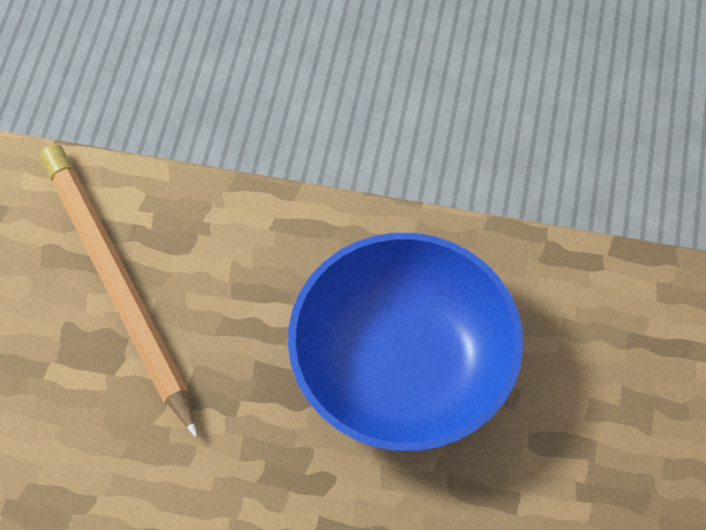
Which of these is closer to the viewer: the point at (357,71) or the pencil at pixel (118,283)?
The pencil at pixel (118,283)
Is the bowl at pixel (405,341) in excess of 200 mm from the lens?
Yes
Estimate the camera's range to the point at (472,346).
484 mm
For the point at (406,393) and the point at (393,186), which is farther from the camera?
The point at (393,186)
What's the camera's distance to the point at (332,140)?
1597 mm
Can you tell how far the point at (379,348) is from the camera?
486 mm
What's the depth to the point at (318,285)?
476 mm
